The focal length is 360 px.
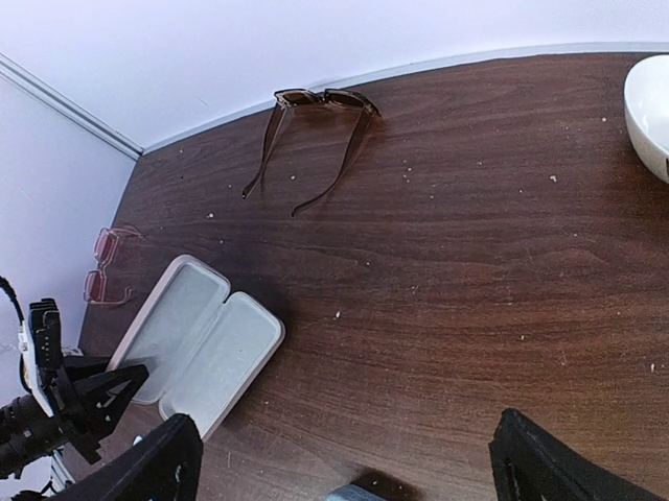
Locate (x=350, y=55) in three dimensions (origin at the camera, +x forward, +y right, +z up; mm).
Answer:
(413, 14, 248)

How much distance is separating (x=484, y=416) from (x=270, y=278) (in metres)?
0.248

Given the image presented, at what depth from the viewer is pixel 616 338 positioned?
19.6cm

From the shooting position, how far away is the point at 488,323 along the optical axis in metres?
0.250

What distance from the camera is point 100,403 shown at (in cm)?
25.3

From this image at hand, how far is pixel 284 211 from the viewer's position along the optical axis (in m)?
0.395

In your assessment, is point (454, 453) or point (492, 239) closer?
point (454, 453)

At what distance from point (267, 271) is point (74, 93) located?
2.003 ft

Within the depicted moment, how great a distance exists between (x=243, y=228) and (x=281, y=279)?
100 mm

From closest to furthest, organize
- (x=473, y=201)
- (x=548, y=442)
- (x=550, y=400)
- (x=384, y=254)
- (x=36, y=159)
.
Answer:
(x=548, y=442), (x=550, y=400), (x=473, y=201), (x=384, y=254), (x=36, y=159)

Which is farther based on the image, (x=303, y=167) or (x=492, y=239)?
(x=303, y=167)

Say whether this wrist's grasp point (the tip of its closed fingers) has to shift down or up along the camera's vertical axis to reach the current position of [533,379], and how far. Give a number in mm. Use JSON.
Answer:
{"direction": "down", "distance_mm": 40}

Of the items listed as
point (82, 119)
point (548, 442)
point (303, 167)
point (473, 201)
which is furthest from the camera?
point (82, 119)

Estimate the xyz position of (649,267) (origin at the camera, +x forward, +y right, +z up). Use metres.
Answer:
(0.197, 0.235, -0.015)

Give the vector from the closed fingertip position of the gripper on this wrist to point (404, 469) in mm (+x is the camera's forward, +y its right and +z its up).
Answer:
(144, 48, -117)

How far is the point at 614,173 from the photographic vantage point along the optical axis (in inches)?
9.18

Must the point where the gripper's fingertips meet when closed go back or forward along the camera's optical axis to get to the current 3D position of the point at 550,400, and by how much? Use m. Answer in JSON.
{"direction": "forward", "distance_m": 0.114}

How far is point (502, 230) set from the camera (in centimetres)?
27.0

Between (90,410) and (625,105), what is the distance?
0.497m

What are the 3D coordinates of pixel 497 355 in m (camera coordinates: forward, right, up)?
(0.238, 0.117, -0.080)

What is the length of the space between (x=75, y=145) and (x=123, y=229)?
0.254 m

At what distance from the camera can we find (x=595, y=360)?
0.199m

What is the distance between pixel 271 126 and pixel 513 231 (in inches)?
13.55

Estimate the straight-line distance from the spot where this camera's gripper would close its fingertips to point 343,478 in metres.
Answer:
0.213

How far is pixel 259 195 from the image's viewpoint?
42.8 cm

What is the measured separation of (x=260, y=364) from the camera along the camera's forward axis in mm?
311

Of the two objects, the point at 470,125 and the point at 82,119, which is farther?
the point at 82,119
